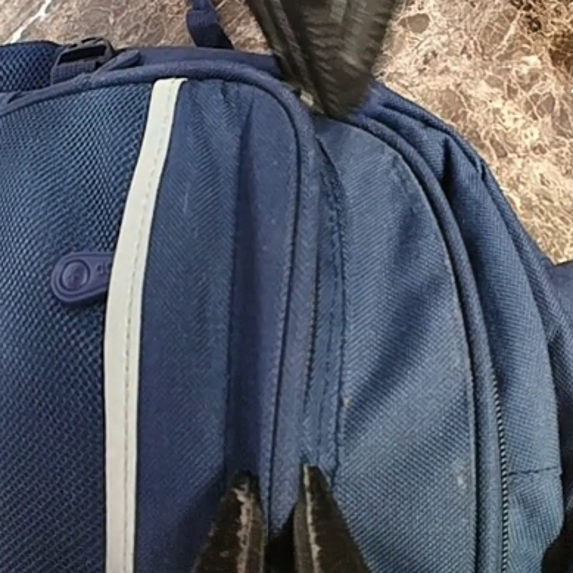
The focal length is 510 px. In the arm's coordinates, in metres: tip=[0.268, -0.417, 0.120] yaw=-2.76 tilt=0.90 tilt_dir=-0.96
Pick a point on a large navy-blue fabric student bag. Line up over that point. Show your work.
Large navy-blue fabric student bag: pixel (114, 282)
Going straight down, the gripper lands at: (279, 489)
Error right in the picture ≈ -0.045 m
Error up in the picture ≈ 0.050 m
Picture right, in the arm's axes = (cos(yaw), sin(yaw)) = (cos(-2.76), sin(-2.76)) = (-0.928, -0.372)
Picture up, in the arm's axes = (-sin(yaw), cos(yaw)) = (0.372, -0.928)
Move = error right × picture right + error up × picture up = -0.045 × (-0.928, -0.372) + 0.050 × (0.372, -0.928) = (0.060, -0.030) m
New position = tip + move = (0.268, -0.417) + (0.060, -0.030) = (0.328, -0.447) m
Distance to move = √(0.060² + (-0.030)²) = 0.067 m
Lined up before moving (within 0.02 m)? 0.067 ≥ 0.02, so no
